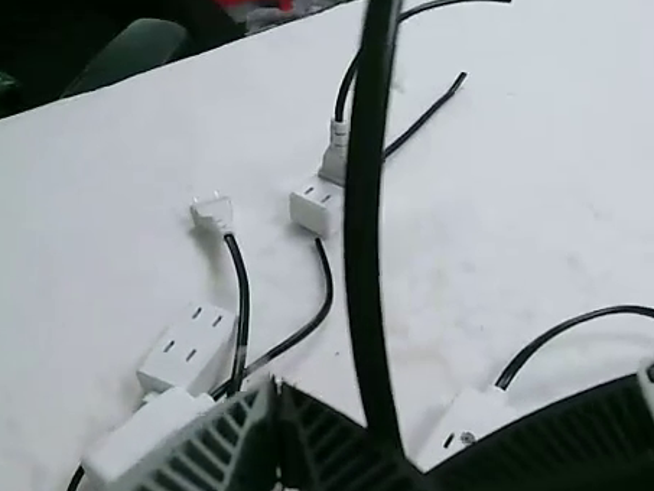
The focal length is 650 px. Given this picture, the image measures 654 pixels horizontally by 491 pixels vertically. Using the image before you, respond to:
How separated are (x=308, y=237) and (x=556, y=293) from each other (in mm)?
118

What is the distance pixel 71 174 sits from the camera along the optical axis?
13.80 inches

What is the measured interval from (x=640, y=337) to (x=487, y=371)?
7.0 cm

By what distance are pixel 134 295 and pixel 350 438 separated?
0.212 meters

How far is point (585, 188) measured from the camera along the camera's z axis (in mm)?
346

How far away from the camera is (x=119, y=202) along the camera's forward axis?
1.107ft

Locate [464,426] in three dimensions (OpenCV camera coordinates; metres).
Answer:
(0.054, 0.071, 0.257)

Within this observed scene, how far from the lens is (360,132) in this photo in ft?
0.325

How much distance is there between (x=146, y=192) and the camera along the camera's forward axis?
34.2 centimetres

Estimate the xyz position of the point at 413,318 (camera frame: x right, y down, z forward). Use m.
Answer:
(0.039, 0.033, 0.295)

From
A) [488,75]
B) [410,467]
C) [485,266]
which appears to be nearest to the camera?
[410,467]

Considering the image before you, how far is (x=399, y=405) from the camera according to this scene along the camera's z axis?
10.58 inches

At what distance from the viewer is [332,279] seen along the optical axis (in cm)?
30.8

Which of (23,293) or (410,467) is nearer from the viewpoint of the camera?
(410,467)

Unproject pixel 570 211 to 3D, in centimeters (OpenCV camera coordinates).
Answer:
(12.2, -1.7, 33.7)

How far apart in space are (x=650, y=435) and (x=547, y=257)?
8.06 inches

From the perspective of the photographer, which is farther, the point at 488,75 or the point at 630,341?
the point at 488,75

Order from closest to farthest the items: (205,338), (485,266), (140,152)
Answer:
(205,338) → (485,266) → (140,152)

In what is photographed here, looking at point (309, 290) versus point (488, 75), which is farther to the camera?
point (488, 75)

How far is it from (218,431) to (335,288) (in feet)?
0.644

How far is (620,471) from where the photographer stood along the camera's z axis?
120 mm

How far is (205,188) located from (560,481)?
256 mm

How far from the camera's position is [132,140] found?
367 mm
